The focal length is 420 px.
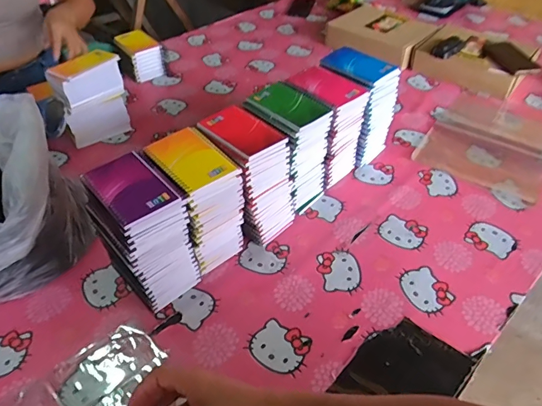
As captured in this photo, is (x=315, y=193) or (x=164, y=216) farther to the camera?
(x=315, y=193)

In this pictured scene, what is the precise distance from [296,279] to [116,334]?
291 millimetres

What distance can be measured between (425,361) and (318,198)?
1.181 ft

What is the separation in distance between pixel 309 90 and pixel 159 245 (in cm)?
38.0

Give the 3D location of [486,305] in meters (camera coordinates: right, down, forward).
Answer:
(0.344, 0.163, 0.677)

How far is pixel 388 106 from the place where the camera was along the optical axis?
33.62 inches

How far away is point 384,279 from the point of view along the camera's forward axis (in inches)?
27.99

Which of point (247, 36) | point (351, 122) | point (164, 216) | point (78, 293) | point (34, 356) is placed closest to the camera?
point (164, 216)

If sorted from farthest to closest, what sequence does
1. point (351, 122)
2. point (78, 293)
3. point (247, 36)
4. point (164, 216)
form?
point (247, 36)
point (351, 122)
point (78, 293)
point (164, 216)

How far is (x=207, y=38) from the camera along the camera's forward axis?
1.43 metres

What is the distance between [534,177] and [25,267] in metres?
1.01

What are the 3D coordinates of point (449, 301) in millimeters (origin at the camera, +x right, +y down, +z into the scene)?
(285, 157, 679)

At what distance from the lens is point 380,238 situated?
2.552 ft

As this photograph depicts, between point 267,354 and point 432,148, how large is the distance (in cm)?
61.0

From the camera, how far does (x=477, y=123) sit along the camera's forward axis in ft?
3.45

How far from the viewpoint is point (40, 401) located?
56.4 centimetres

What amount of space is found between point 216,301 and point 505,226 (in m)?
0.56

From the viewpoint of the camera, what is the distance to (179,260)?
63.6cm

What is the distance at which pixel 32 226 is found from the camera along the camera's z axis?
61.6 centimetres

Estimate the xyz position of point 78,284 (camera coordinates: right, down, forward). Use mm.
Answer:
(-319, 135, 705)

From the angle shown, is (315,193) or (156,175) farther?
(315,193)

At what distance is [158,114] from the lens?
42.93 inches
